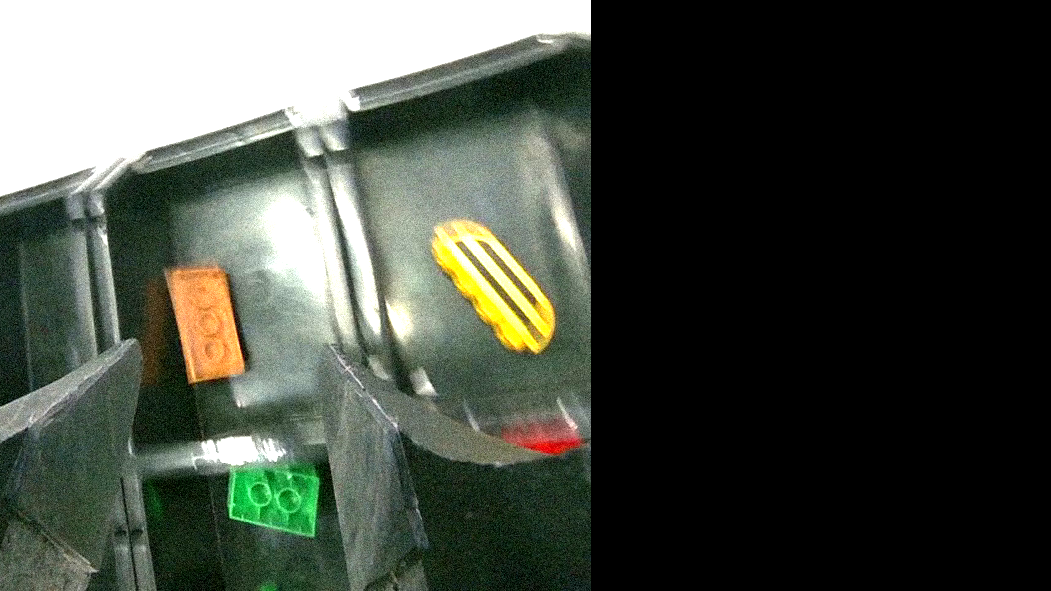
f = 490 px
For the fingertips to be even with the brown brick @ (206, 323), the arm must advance 8.3 centimeters.
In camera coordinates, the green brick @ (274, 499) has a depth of 25.8 centimeters.
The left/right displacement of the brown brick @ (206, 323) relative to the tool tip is 1.8 centimeters to the left.
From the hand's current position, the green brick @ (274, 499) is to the right.
